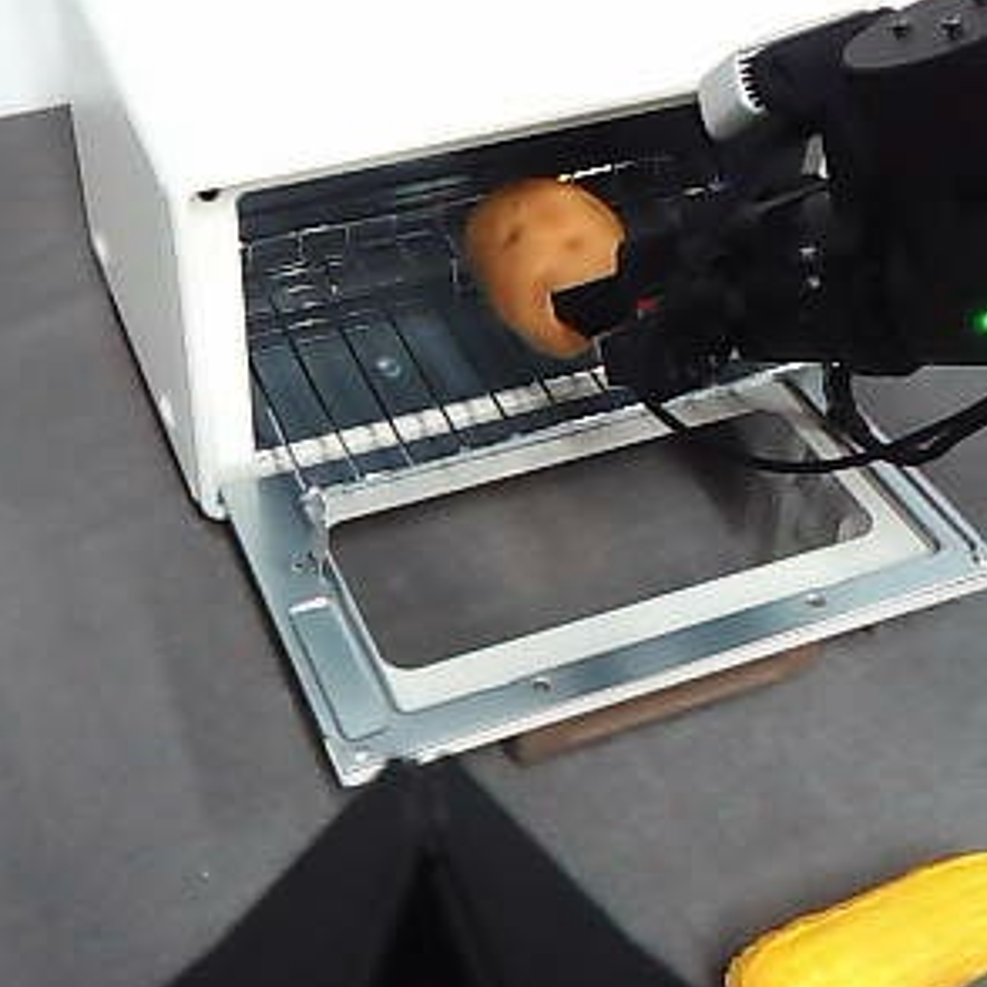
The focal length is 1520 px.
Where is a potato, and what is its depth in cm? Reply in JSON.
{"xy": [535, 253], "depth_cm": 63.3}
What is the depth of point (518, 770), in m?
0.604
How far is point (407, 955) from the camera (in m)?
0.108
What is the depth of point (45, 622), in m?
0.648
